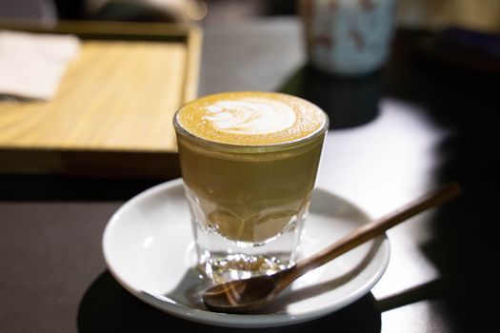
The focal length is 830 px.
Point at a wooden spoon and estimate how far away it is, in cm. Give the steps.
Pixel: (284, 278)
Edges: (211, 310), (459, 186)
Size in pixels = sqrt((459 - 211)**2 + (310 - 186)**2) = 277 px
True size ~ 14.0 cm
Distance = focal length * true size / size in pixels = 830 * 14.0 / 277 = 41.9 cm
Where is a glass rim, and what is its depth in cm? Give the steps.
Pixel: (250, 147)
Edges: (175, 130), (324, 132)
Size in pixels = sqrt((324 - 175)**2 + (132 - 130)**2) = 149 px
True size ~ 7.4 cm
Distance = focal length * true size / size in pixels = 830 * 7.4 / 149 = 41.2 cm
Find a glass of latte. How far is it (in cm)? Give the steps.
Pixel: (248, 177)
Edges: (238, 278), (255, 91)
Size in pixels = sqrt((255 - 238)**2 + (278 - 91)**2) = 188 px
True size ~ 9.8 cm
Distance = focal length * true size / size in pixels = 830 * 9.8 / 188 = 43.3 cm
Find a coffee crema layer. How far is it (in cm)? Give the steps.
Pixel: (250, 118)
Edges: (176, 116), (325, 118)
Size in pixels = sqrt((325 - 176)**2 + (118 - 116)**2) = 149 px
True size ~ 7.9 cm
Distance = focal length * true size / size in pixels = 830 * 7.9 / 149 = 44.0 cm
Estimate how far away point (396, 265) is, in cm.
45.7
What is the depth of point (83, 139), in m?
0.566
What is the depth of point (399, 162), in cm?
57.7
